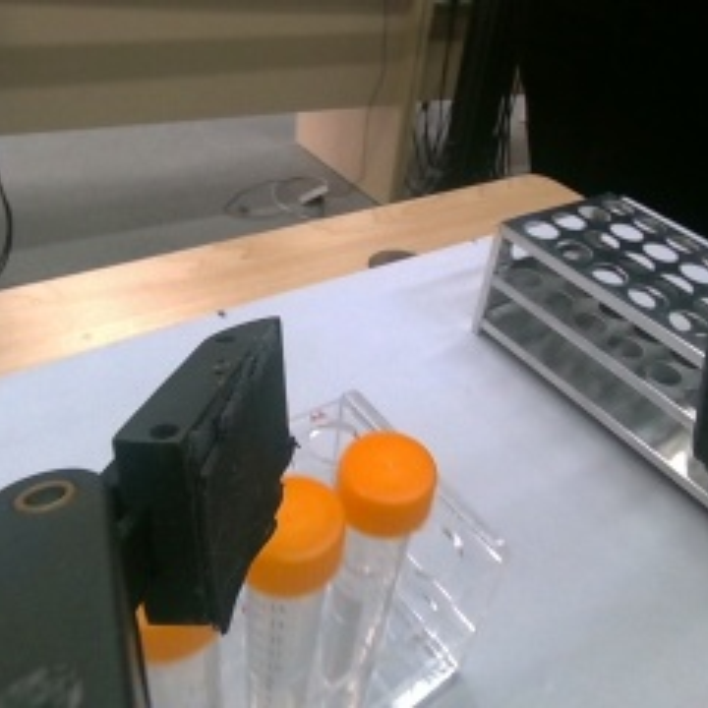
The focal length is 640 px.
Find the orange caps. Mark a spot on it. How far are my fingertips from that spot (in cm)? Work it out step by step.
Where the fingertips would meet: pixel (481, 396), depth ≈ 11.4 cm
Orange caps: pixel (387, 482), depth ≈ 13.0 cm
Ahead = object depth - fingertip depth = 13.0 - 11.4 = 1.6 cm
Right of the fingertips ≈ -1.8 cm
Down from the fingertips ≈ 1.9 cm
Straight-line distance = √(ahead² + right² + down²) = √(1.6² + (-1.8)² + 1.9²) = 3.1 cm
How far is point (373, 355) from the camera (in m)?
0.352
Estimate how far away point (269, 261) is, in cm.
44.9
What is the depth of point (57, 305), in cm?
37.4
